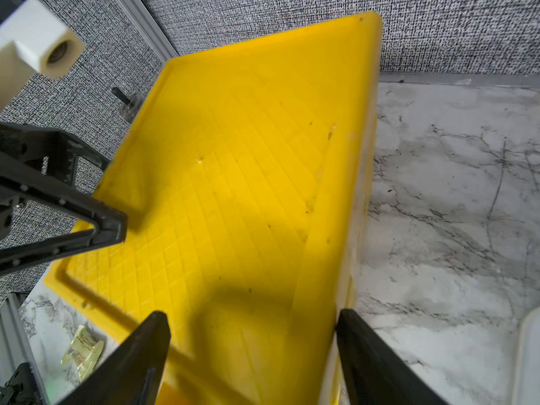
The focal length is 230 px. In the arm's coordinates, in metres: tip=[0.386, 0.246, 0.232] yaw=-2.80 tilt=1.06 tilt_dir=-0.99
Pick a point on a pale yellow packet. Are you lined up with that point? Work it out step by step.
Pale yellow packet: pixel (83, 352)
Where the gripper would land, going straight down: (255, 326)
Gap right in the picture: about -0.391 m
Gap up in the picture: about -0.020 m
Picture right, in the arm's axes = (cos(yaw), sin(yaw)) = (cos(-2.80), sin(-2.80)) = (-0.942, -0.335)
Picture up, in the arm's axes = (-sin(yaw), cos(yaw)) = (0.335, -0.942)
Move = gap right * picture right + gap up * picture up = -0.391 * (-0.942, -0.335) + (-0.020) * (0.335, -0.942) = (0.362, 0.150) m
Goal = tip + move = (0.386, 0.246) + (0.362, 0.150) = (0.748, 0.396) m
Length of the move = sqrt(0.362^2 + 0.150^2) = 0.392 m
Lined up (within 0.02 m)? 0.392 >= 0.02, so no
